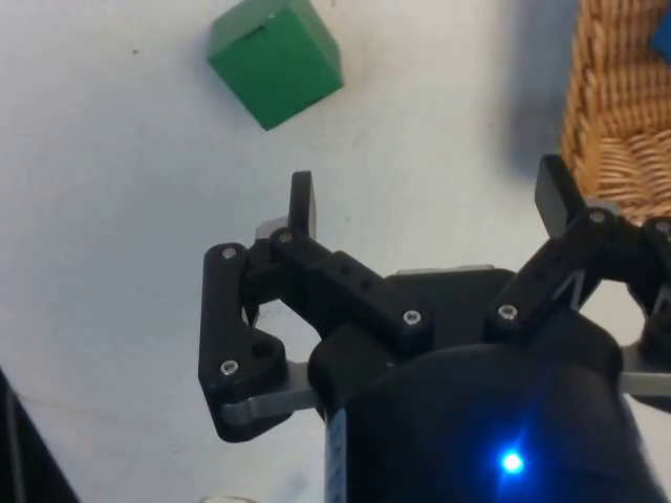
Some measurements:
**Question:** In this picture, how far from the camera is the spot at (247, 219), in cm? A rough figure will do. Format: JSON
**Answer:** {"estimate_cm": 44}

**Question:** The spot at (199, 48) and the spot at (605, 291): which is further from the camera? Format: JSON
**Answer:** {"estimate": "spot at (605, 291)"}

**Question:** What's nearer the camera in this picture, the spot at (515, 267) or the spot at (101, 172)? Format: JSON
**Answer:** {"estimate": "spot at (101, 172)"}

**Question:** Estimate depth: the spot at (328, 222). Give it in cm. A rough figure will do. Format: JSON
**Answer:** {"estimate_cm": 45}

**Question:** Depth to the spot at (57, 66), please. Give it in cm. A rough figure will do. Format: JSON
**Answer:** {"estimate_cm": 36}

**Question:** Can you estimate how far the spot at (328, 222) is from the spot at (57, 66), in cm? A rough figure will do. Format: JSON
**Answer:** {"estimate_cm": 19}

